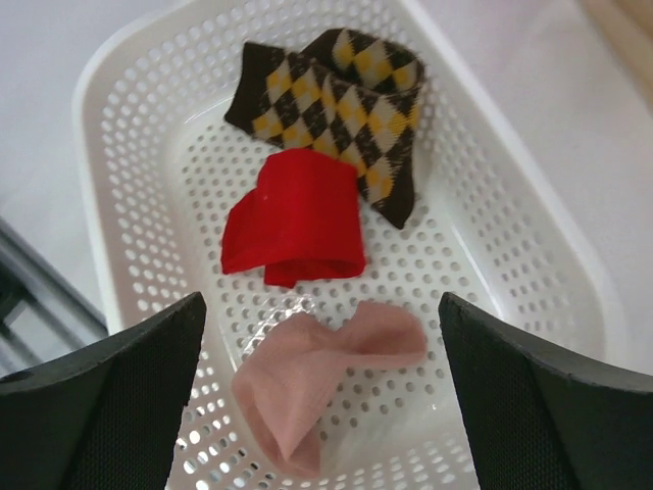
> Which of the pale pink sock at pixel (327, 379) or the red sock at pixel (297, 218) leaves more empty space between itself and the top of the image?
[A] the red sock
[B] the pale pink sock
B
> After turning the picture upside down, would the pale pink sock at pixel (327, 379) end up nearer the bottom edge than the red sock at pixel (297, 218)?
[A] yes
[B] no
B
